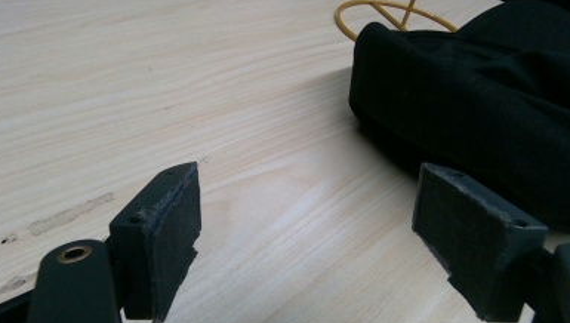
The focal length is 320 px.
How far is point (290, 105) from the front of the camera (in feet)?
0.826

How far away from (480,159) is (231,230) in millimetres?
140

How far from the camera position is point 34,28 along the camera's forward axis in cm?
27.3

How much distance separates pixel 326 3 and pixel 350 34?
89mm

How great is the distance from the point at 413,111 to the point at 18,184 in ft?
0.745

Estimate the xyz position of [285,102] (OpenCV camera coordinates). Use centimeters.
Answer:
(0.0, -4.6, 25.4)

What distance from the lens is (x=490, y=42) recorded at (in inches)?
10.28

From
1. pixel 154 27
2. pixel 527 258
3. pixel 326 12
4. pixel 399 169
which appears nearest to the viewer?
pixel 527 258

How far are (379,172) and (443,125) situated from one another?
0.164ft

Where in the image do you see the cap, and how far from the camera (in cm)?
(483,102), 17.1 cm

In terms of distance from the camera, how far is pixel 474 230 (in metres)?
0.077

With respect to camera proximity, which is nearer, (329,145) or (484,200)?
(484,200)

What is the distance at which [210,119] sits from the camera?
0.747ft

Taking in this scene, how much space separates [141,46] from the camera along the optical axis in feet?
0.915

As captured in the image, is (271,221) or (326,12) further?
(326,12)

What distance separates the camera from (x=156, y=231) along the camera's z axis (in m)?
0.068

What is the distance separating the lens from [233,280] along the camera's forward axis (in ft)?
0.497

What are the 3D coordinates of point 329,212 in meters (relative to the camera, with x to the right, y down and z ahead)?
(0.026, 0.030, 0.188)
